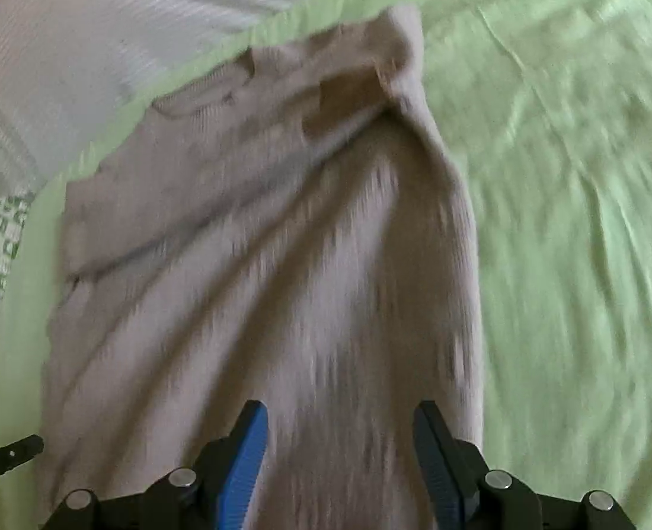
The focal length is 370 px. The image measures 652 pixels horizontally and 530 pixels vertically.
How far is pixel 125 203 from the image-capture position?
14.21 inches

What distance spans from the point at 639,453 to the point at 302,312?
0.171 m

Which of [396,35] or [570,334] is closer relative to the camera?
[570,334]

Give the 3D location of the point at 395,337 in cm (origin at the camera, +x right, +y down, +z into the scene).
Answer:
(3.0, 3.1, 15.6)

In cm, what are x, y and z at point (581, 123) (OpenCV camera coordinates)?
(14.6, -9.1, 16.9)

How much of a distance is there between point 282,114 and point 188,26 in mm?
242

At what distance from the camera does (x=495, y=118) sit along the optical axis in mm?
196

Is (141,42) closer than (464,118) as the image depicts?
No

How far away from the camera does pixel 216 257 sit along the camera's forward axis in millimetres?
273

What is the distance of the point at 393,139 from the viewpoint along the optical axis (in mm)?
220

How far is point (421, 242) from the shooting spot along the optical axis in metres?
0.174

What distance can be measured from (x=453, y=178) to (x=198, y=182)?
240mm

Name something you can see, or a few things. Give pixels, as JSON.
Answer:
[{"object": "white ribbed panel", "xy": [136, 2]}]

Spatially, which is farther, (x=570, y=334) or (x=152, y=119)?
(x=152, y=119)

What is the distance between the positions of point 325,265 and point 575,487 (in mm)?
155

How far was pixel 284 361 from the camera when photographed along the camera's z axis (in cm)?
18.0

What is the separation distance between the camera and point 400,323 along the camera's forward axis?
0.159 meters

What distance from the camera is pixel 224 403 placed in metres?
0.190
